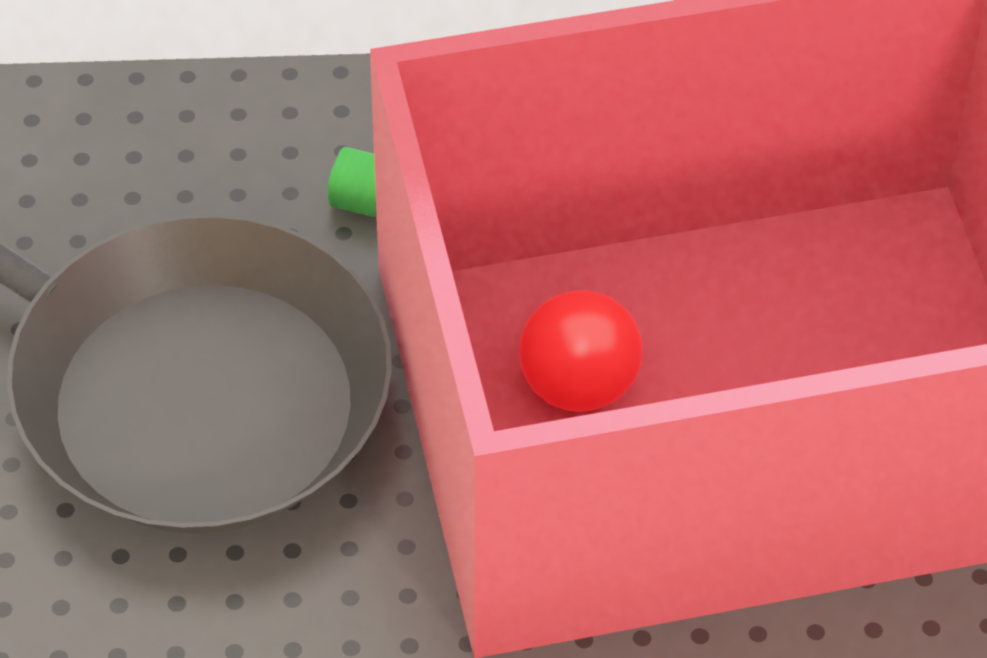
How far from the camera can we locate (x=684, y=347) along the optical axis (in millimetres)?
1981

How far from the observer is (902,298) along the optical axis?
78.93 inches

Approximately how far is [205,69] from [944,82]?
51.2cm

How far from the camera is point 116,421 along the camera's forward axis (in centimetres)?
194.3

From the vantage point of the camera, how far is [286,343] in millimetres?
1979

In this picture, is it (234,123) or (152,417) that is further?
(234,123)

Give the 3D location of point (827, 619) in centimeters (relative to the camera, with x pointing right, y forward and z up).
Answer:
(20.3, 186.6, -17.6)

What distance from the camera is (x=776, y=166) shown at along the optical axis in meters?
2.00

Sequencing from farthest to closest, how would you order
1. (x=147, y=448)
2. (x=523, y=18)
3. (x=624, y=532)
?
(x=523, y=18)
(x=147, y=448)
(x=624, y=532)

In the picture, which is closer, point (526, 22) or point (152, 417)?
point (152, 417)

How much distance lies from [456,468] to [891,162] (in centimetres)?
42.6

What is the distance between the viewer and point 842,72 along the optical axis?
6.353 ft

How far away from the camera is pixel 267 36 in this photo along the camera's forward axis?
2323mm

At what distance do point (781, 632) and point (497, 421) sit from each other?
0.23 m

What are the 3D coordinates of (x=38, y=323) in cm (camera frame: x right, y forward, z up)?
(-28.8, 194.8, 0.3)

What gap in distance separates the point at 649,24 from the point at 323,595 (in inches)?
15.75

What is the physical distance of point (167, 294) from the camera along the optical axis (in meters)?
2.00
